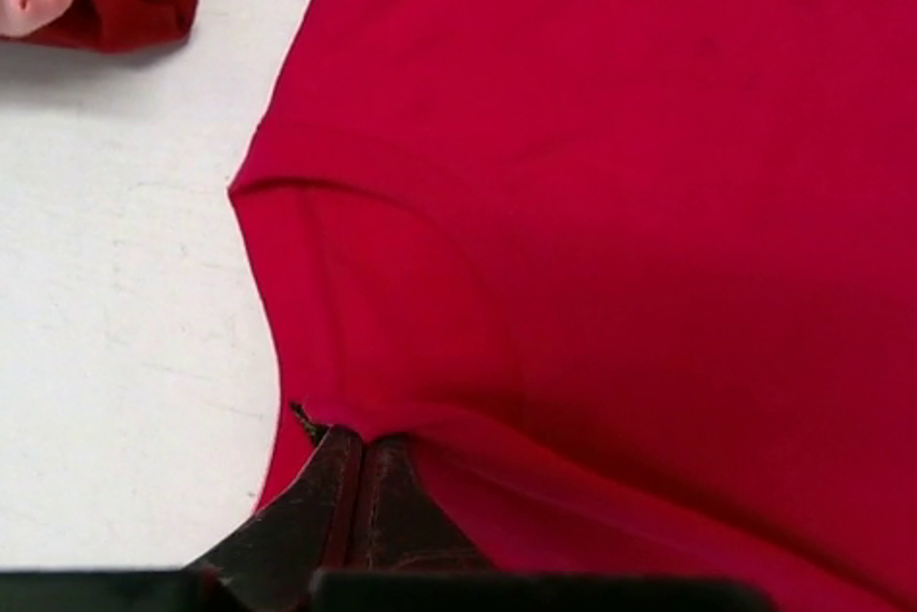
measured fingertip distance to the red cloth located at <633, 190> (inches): 4.2
